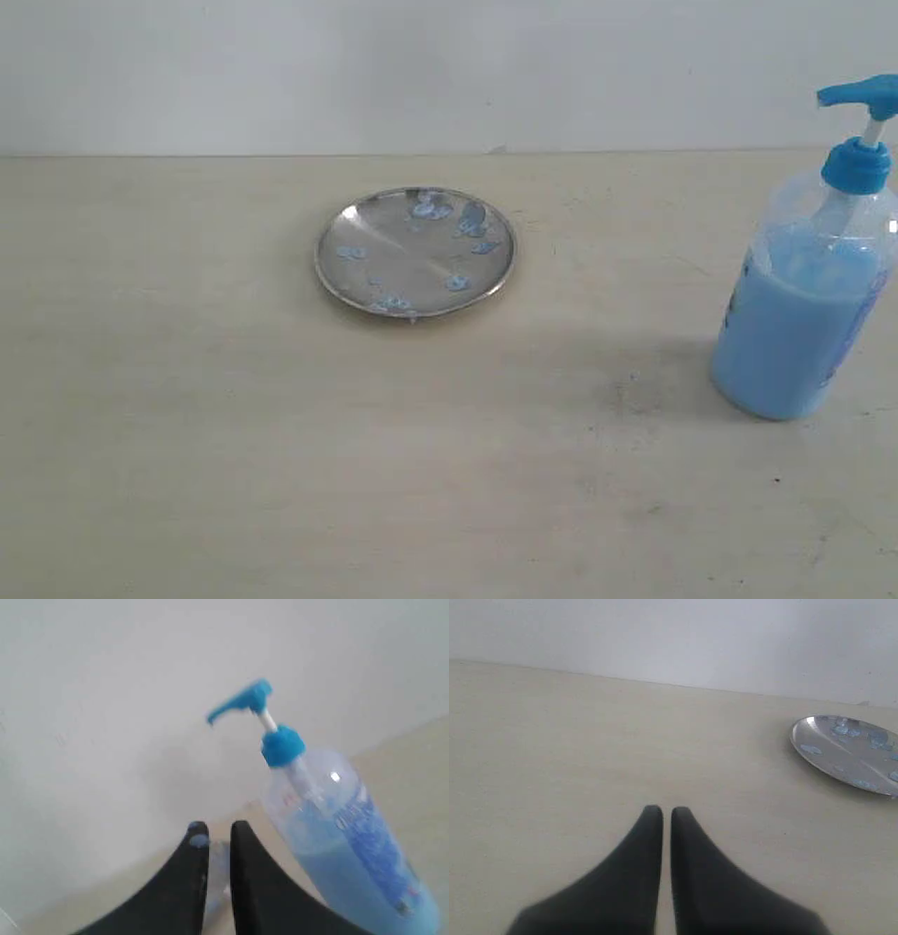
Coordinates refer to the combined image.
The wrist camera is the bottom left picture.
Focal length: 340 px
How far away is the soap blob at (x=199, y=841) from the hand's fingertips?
1.9 cm
